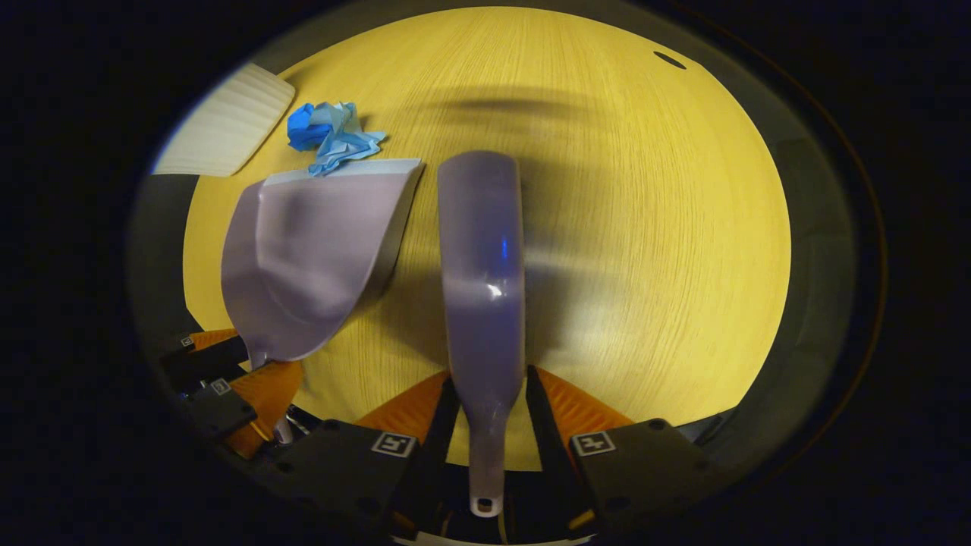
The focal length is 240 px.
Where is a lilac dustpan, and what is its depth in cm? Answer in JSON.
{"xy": [480, 202], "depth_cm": 10.2}
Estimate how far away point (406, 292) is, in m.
0.16
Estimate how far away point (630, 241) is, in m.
0.14
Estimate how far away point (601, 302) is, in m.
0.14
